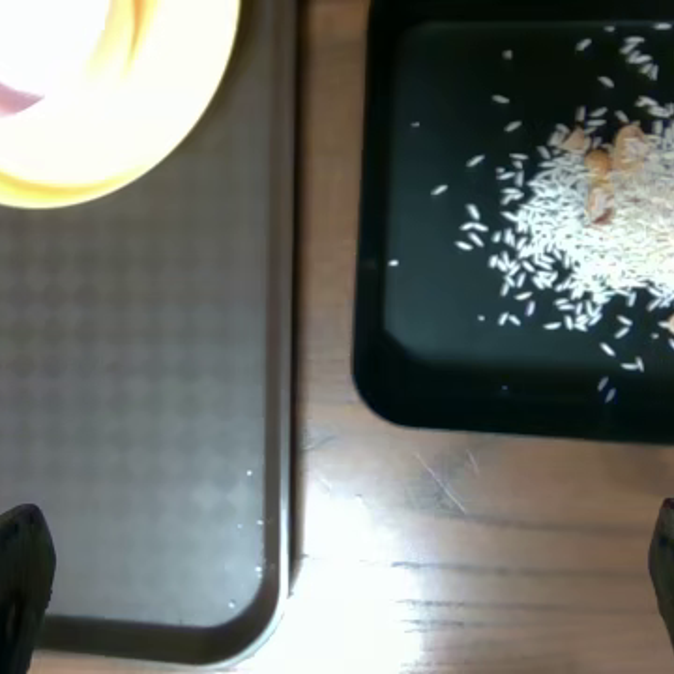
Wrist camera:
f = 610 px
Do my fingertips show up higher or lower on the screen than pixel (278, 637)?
In the photo, the fingertips appear higher than pixel (278, 637).
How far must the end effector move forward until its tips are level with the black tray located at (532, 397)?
168 millimetres or so.
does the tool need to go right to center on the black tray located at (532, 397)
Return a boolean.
true
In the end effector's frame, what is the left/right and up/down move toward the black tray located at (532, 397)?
Shift 87 millimetres to the right and 70 millimetres down.
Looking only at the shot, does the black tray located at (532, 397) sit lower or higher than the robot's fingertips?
In the shot, the black tray located at (532, 397) appears higher than the robot's fingertips.
